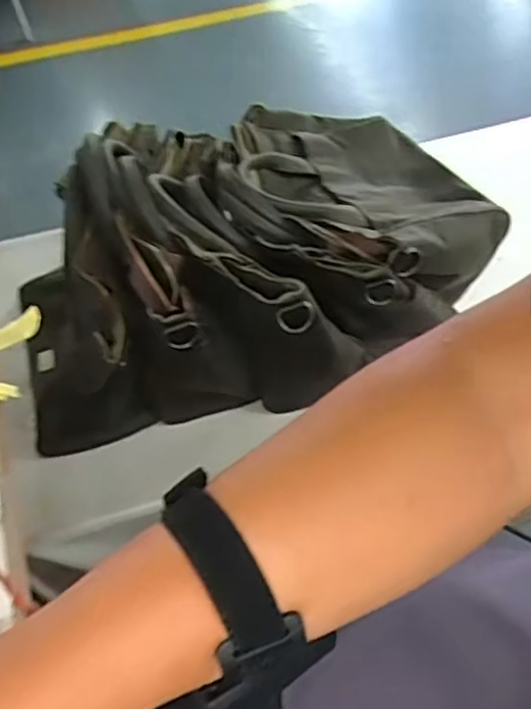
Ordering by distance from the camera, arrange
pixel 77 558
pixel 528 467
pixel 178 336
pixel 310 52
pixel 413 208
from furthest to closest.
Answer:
pixel 310 52 > pixel 413 208 > pixel 77 558 > pixel 178 336 > pixel 528 467

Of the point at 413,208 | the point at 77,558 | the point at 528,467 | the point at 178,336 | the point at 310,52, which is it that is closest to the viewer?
the point at 528,467

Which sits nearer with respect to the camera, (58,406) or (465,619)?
(465,619)

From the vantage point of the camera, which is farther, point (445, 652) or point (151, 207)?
point (151, 207)

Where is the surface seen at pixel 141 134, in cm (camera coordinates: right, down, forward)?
(-12.6, -22.4, 67.0)

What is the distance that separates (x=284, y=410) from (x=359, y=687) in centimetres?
30.8

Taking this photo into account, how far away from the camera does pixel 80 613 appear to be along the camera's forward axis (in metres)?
0.253

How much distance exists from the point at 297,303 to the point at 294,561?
27.8cm

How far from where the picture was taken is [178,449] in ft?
2.108

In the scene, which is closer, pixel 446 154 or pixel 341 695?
pixel 341 695

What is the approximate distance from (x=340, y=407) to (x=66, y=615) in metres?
0.136

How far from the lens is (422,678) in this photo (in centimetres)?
37.1

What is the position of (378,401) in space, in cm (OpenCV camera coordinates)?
(4.7, 1.9, 27.4)

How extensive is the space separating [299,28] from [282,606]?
240.4 centimetres

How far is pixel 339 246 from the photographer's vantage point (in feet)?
1.855

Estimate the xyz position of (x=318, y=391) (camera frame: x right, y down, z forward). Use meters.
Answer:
(0.050, 0.035, 0.630)

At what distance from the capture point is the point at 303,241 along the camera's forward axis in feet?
1.889

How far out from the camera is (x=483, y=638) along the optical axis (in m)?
0.369

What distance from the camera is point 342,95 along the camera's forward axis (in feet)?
8.676

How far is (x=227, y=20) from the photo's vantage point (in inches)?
89.53

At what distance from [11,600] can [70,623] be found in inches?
3.97

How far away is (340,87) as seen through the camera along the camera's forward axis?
2592 millimetres
